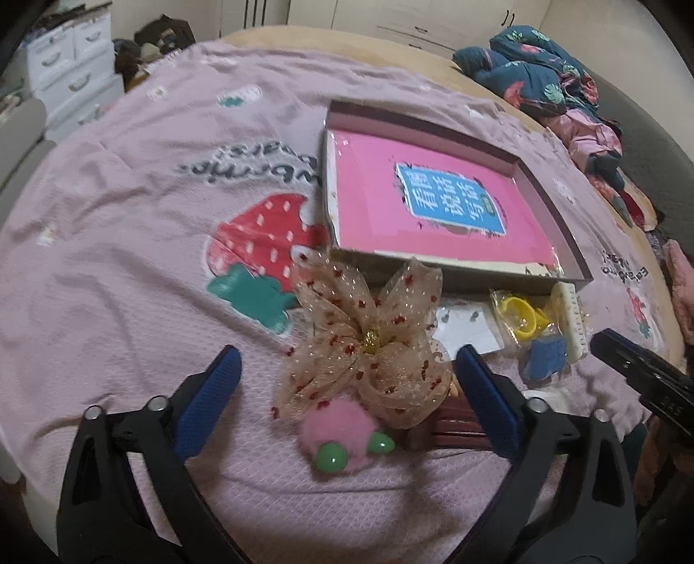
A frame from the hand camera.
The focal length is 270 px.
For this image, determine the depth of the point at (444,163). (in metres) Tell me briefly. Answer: Relative to the camera, the point at (444,163) sits at a depth of 0.303 m.
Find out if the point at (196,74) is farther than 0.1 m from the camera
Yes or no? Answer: yes
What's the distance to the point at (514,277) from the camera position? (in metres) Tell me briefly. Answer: The camera is separated from the point at (514,277) by 0.171 m.
